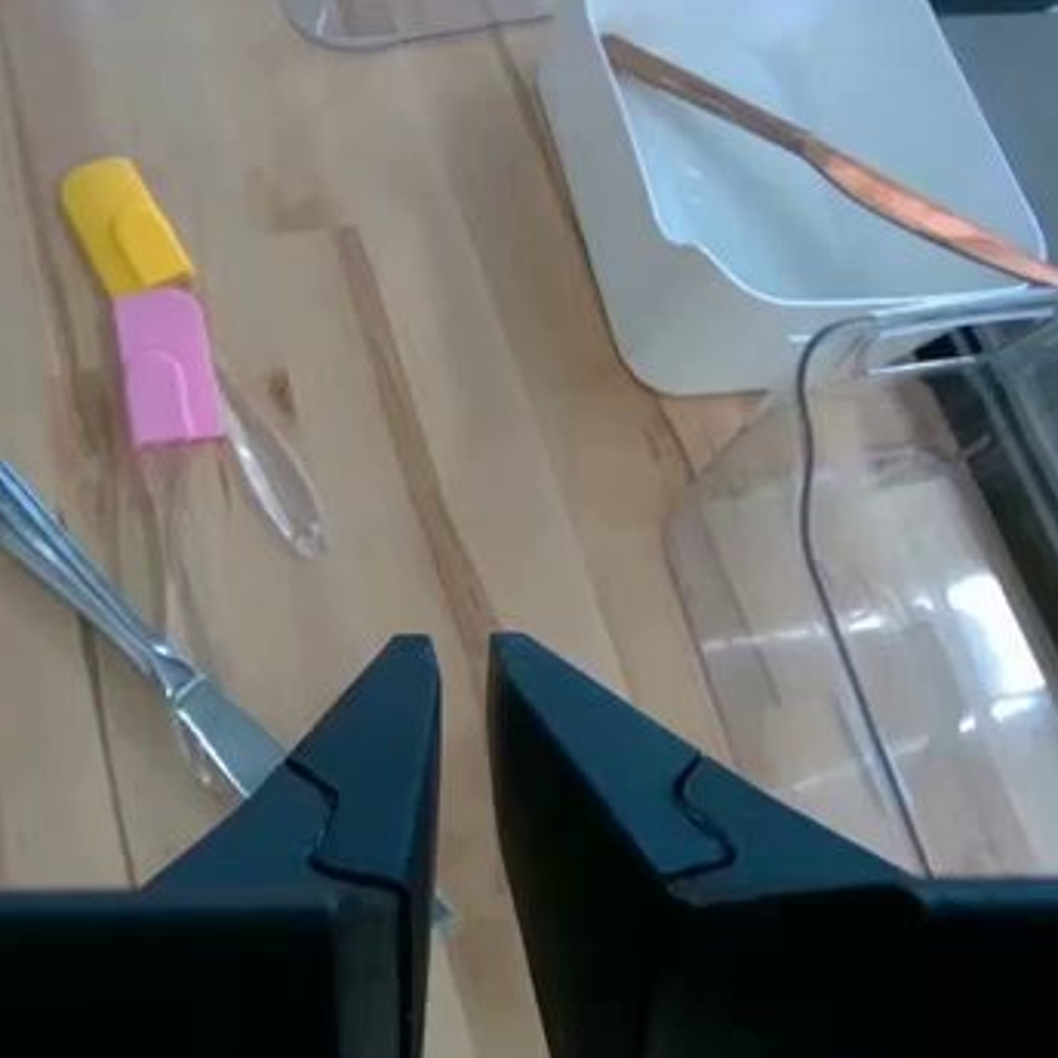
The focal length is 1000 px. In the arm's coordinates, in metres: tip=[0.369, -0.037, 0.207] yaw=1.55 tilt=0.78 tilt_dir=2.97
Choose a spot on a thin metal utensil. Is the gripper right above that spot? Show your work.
Thin metal utensil: pixel (856, 179)
Spot straight below the gripper: (308, 852)
Offset right in the picture ≈ 0.197 m
Offset up in the picture ≈ 0.243 m
Picture right, in the arm's axes = (cos(yaw), sin(yaw)) = (cos(1.55), sin(1.55)) = (0.021, 1.000)
Picture up, in the arm's axes = (-sin(yaw), cos(yaw)) = (-1.000, 0.021)
Move = offset right × picture right + offset up × picture up = 0.197 × (0.021, 1.000) + 0.243 × (-1.000, 0.021) = (-0.239, 0.202) m
Goal = tip + move = (0.369, -0.037) + (-0.239, 0.202) = (0.130, 0.165) m
Distance to move = √((-0.239)² + 0.202²) = 0.313 m
Lined up (within 0.02 m)? 0.313 ≥ 0.02, so no
